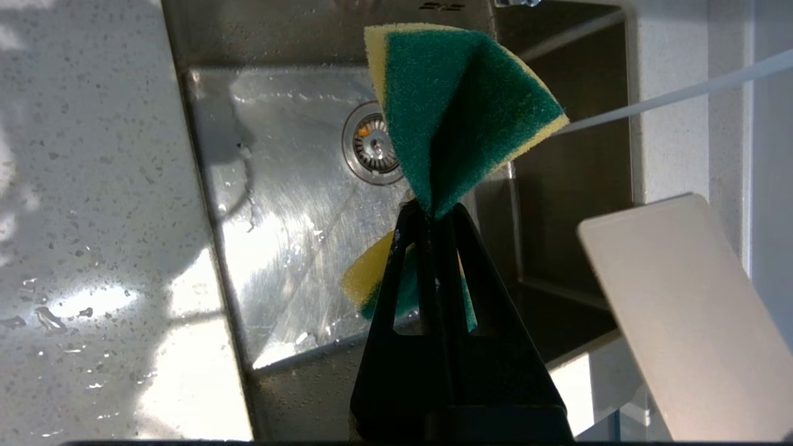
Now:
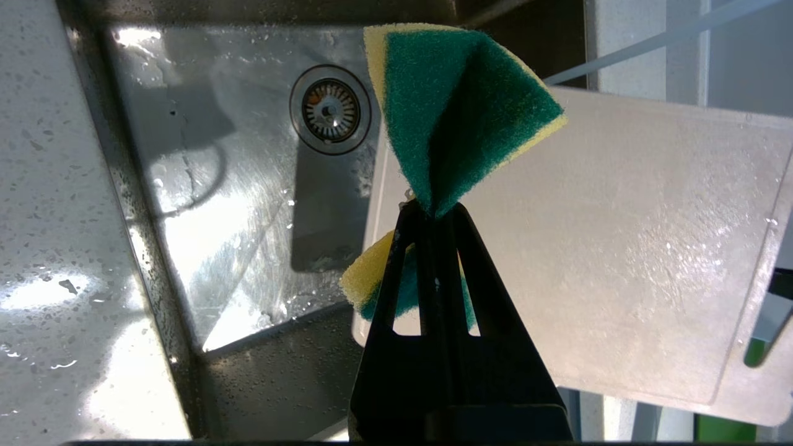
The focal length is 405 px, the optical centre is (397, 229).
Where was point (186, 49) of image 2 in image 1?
[253, 88]
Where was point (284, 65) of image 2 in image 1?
[339, 101]
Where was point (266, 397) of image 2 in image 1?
[314, 416]
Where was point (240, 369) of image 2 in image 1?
[288, 388]
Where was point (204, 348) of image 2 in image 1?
[254, 365]
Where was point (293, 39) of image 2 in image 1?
[347, 78]
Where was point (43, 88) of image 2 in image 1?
[157, 130]
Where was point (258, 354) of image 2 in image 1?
[305, 374]
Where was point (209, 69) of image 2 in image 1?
[272, 106]
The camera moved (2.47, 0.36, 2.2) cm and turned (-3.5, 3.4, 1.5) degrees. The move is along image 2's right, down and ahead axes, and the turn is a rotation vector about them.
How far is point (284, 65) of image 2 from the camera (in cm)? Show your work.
Match in image 1: (339, 101)
Lens distortion: small
With the camera's turn undone = (339, 101) rotated by (3.5, -3.4, -1.5) degrees = (309, 74)
Disparity in x = 309 − 284 = 25 px
Pixels from centre = 309 − 397 = -88 px
Depth = (focal length × move right − pixels from centre × move ahead) ÷ disparity = (405 × 2.47 − (-88) × 2.2) ÷ 25 = (1000.35 − (-193.6)) ÷ 25 = 1193.95 ÷ 25 = 47.8 cm
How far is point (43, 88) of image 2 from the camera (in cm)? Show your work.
Match in image 1: (157, 130)
Lens distortion: small
With the camera's turn undone = (157, 130) rotated by (3.5, -3.4, -1.5) degrees = (116, 106)
Disparity in x = 116 − 43 = 73 px
Pixels from centre = 116 − 397 = -281 px
Depth = (focal length × move right − pixels from centre × move ahead) ÷ disparity = (405 × 2.47 − (-281) × 2.2) ÷ 73 = (1000.35 − (-618.2)) ÷ 73 = 1618.55 ÷ 73 = 22.2 cm
